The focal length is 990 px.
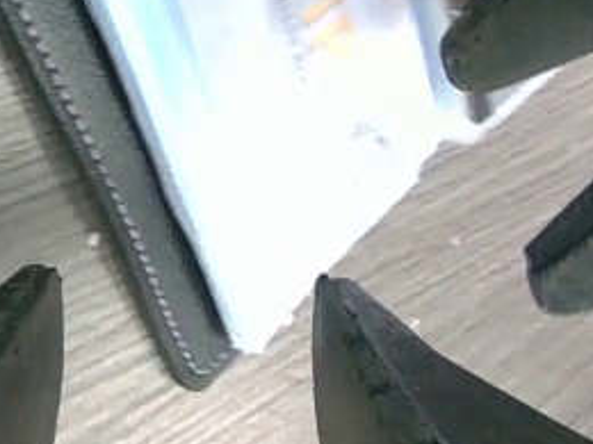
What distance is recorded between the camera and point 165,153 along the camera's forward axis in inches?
6.47

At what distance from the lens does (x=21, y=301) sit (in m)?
0.125

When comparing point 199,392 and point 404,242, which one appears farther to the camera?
point 404,242

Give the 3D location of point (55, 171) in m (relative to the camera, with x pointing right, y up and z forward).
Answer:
(-0.040, 0.008, 0.161)

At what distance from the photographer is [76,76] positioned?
0.511ft

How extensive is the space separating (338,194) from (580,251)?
65 millimetres

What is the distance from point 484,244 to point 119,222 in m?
0.128

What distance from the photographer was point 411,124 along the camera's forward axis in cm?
21.1

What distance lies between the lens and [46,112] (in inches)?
6.17

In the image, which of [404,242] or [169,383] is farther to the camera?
[404,242]

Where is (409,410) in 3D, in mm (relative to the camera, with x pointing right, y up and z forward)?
(10, -17, 94)

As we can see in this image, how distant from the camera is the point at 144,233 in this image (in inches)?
6.84

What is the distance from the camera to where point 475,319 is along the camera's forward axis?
0.903ft

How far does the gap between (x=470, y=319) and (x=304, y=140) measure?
10.6 centimetres

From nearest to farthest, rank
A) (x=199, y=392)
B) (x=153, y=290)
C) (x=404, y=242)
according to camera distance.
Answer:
(x=153, y=290)
(x=199, y=392)
(x=404, y=242)

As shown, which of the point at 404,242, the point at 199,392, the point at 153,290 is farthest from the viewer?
the point at 404,242

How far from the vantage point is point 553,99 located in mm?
275

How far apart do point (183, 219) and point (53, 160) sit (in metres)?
0.026

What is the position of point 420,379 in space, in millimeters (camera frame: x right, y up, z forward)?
(12, -16, 102)

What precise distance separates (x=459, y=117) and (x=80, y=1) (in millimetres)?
100

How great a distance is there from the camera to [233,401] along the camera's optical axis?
21.1cm
